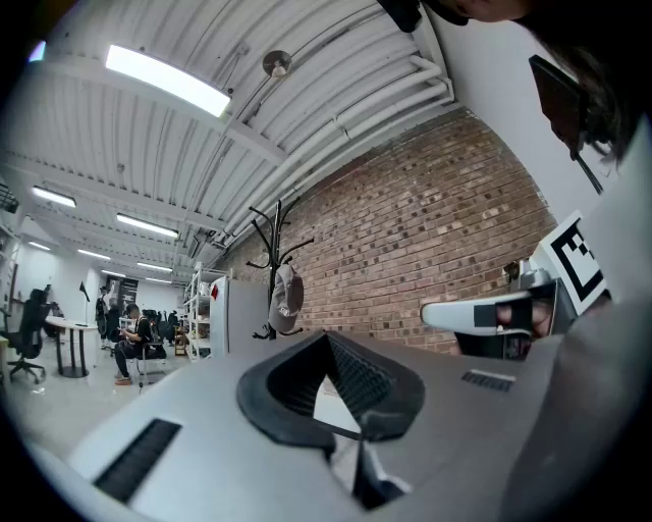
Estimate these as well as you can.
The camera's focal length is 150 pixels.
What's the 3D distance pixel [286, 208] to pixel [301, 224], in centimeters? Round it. Roughly 51cm
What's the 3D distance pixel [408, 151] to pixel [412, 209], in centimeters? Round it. Roughly 63cm
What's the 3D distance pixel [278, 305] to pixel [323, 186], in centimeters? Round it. Roughly 154cm
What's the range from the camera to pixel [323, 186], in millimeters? Roughly 1709mm
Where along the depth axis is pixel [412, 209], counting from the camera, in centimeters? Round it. Roughly 105cm
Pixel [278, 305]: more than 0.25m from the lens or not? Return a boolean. True
